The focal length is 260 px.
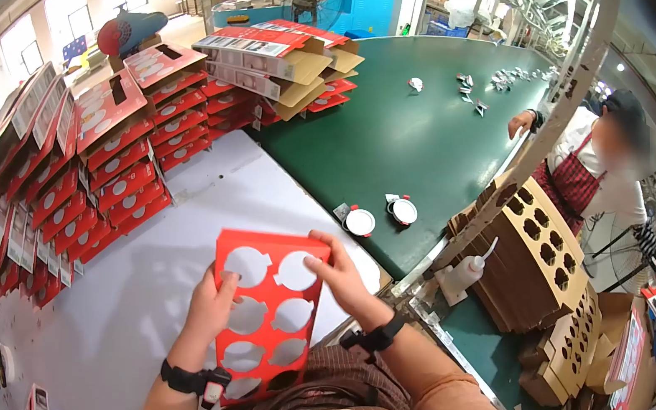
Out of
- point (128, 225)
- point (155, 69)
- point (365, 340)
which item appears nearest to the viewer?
point (365, 340)

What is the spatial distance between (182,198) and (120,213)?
204 mm

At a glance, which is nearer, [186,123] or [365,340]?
[365,340]

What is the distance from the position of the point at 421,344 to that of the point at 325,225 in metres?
0.399

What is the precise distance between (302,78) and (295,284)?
0.526 metres

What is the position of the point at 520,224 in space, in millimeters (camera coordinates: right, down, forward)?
(461, 32, 486)

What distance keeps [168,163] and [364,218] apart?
0.630 metres

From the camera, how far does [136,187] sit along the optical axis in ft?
1.654

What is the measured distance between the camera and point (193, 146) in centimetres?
73.9

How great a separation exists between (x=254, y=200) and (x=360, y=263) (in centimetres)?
33.1

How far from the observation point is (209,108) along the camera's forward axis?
0.675 meters

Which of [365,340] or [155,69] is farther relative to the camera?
[155,69]

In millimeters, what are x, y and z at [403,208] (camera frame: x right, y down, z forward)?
(208, 9, 690)

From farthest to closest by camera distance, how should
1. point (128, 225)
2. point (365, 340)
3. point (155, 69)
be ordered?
point (128, 225) → point (155, 69) → point (365, 340)

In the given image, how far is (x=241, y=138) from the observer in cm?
83.9

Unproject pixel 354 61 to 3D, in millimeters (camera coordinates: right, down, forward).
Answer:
(96, -510, 804)

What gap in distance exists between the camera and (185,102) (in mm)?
586

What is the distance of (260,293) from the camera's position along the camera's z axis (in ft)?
1.190

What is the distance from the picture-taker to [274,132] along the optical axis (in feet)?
2.823

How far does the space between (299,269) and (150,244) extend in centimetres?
49.3

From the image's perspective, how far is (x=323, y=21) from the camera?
183.9 cm

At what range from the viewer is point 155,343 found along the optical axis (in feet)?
1.434
